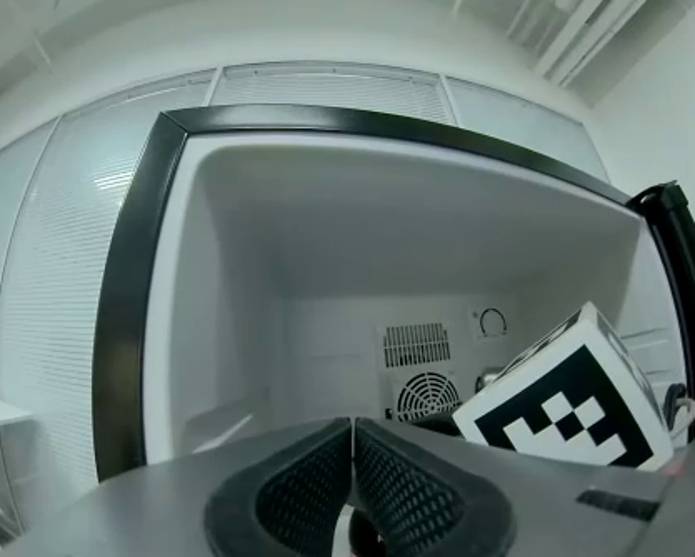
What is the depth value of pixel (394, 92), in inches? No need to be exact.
Approx. 41 inches.
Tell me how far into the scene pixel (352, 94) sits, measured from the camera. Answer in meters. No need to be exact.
Approx. 1.00 meters.
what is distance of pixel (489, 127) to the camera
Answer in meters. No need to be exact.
Approx. 1.04 meters.
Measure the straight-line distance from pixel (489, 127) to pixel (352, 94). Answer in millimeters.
Approx. 677 millimeters.
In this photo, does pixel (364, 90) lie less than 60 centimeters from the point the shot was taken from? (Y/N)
N.
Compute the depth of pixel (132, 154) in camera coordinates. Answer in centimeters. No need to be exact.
Approx. 81 centimeters.
